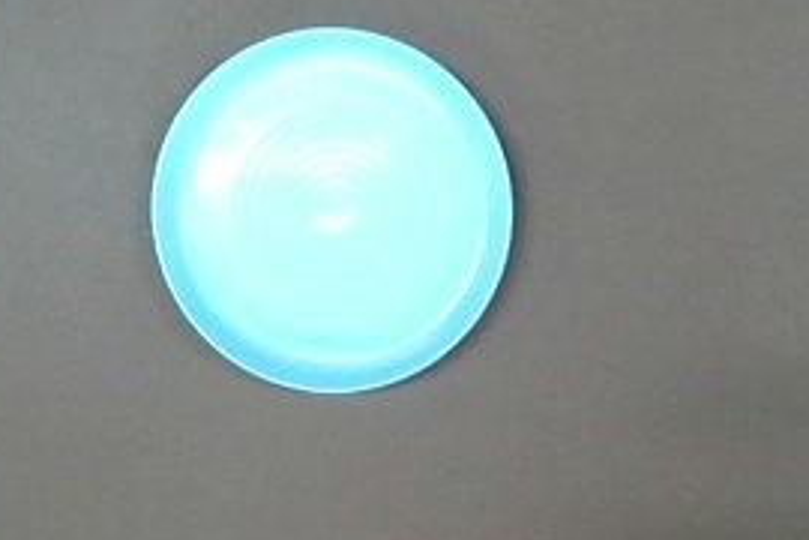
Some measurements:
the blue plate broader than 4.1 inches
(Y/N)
Y.
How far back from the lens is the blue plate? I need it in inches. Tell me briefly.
That's 23.8 inches.
